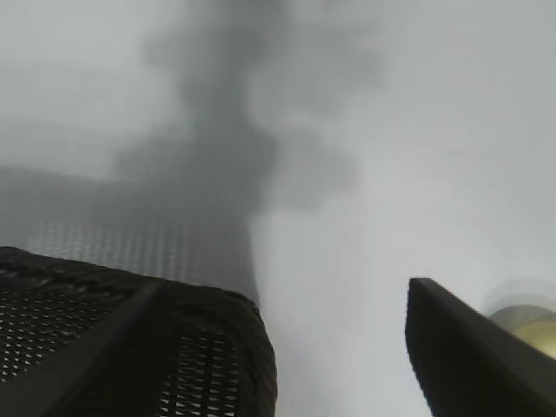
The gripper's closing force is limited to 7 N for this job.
Compute the depth of the point located at (532,325) in camera coordinates. In meters, please.

0.307

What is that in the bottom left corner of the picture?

It looks like a black mesh basket or bin with a rounded rim.

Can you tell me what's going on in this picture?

A close view of a pale surface with soft grey shadows shows part of a black mesh container at lower left, a dark gripper finger at the bottom, and a blurry yellowish rounded object at the right edge.

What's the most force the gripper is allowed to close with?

The closing force is limited to 7 N.

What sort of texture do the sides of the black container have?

They have a fine mesh texture full of tiny holes.

